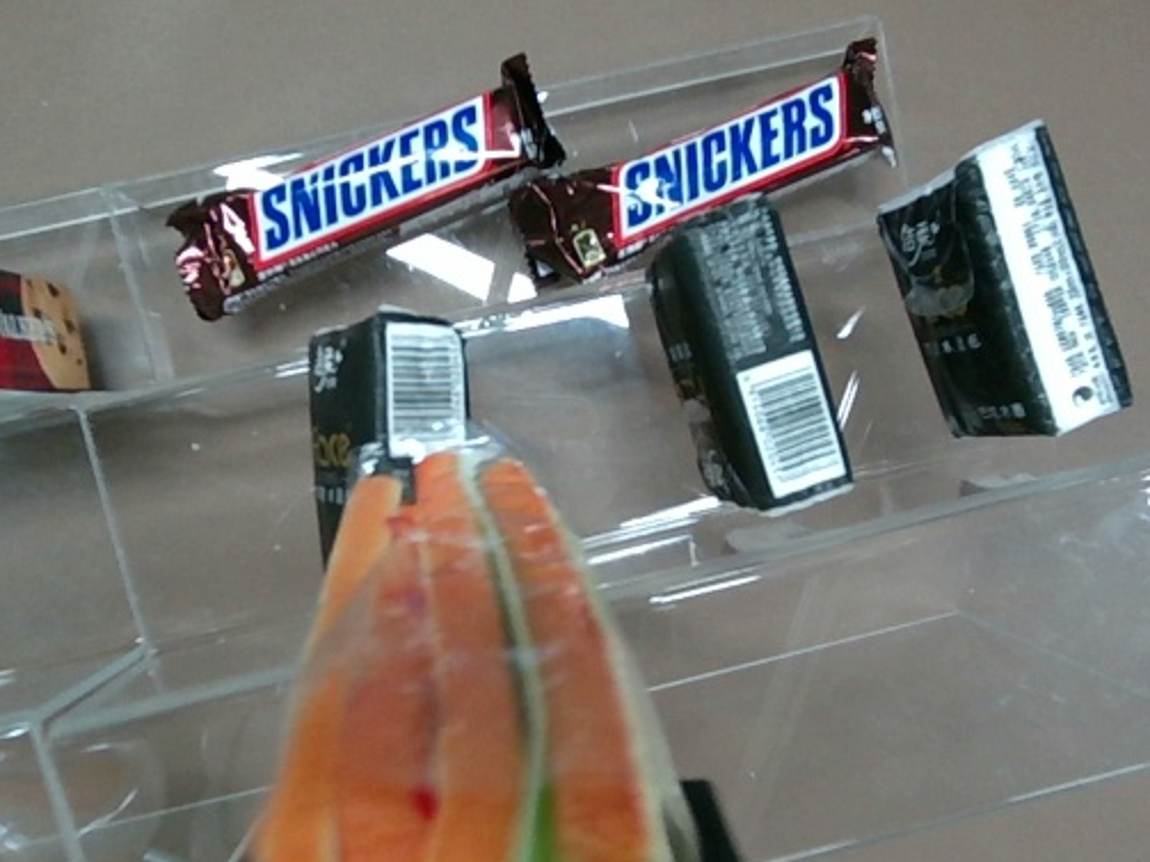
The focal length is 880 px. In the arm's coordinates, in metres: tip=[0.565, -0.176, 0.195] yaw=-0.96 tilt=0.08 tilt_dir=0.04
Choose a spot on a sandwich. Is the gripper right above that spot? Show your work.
Sandwich: pixel (467, 739)
Where the gripper would land: (510, 811)
Gap right in the image: about -0.005 m
Gap up in the image: about 0.024 m
Image right, in the arm's axes = (cos(yaw), sin(yaw)) = (cos(-0.96), sin(-0.96)) = (0.574, -0.819)
Image up, in the arm's axes = (-sin(yaw), cos(yaw)) = (0.819, 0.574)
Move = gap right * image right + gap up * image up = -0.005 * (0.574, -0.819) + 0.024 * (0.819, 0.574) = (0.017, 0.018) m
New position = tip + move = (0.565, -0.176) + (0.017, 0.018) = (0.582, -0.158) m
Length of the move = sqrt(0.017^2 + 0.018^2) = 0.025 m
Lined up (within 0.02 m)? 0.025 >= 0.02, so no
